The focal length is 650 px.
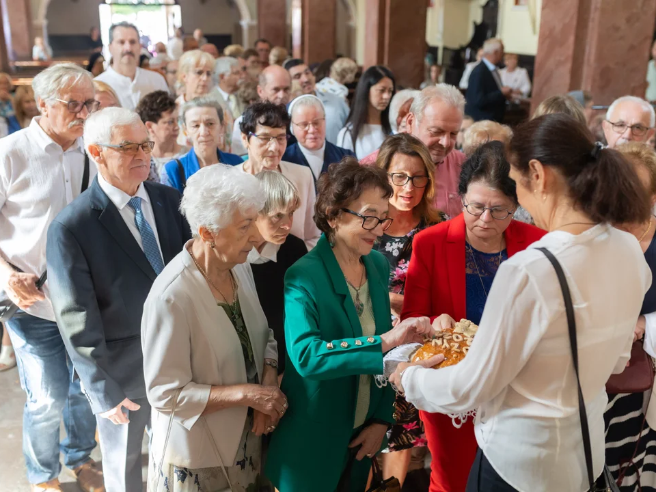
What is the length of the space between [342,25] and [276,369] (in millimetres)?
24354

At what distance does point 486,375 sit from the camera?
1.73 meters

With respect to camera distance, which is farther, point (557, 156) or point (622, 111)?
point (622, 111)

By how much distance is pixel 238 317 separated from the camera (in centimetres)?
233

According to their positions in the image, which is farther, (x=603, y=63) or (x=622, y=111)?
(x=603, y=63)

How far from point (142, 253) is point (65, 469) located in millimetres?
1718

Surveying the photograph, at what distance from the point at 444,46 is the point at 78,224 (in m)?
19.2

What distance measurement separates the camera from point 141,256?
8.78ft

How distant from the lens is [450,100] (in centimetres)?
363

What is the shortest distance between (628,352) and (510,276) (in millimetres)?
641

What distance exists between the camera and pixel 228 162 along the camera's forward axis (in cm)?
424

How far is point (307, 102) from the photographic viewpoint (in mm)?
4414

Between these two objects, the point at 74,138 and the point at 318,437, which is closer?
the point at 318,437

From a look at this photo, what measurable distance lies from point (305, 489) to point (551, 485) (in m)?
0.86

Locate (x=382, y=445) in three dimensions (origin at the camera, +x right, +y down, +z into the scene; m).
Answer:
(0.21, 0.78, 2.54)

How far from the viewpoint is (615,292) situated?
5.66ft

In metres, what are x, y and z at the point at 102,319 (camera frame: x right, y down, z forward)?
(-0.91, 0.30, 2.63)

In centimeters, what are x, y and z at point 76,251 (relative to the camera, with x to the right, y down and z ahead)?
(-97, 2, 253)

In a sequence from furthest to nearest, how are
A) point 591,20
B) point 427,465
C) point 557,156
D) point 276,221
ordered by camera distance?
point 591,20 → point 427,465 → point 276,221 → point 557,156

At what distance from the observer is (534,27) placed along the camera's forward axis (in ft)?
54.6

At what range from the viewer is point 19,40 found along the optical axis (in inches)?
861

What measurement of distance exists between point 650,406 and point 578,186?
145 cm

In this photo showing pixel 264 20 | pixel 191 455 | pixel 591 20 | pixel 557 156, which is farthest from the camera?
pixel 264 20
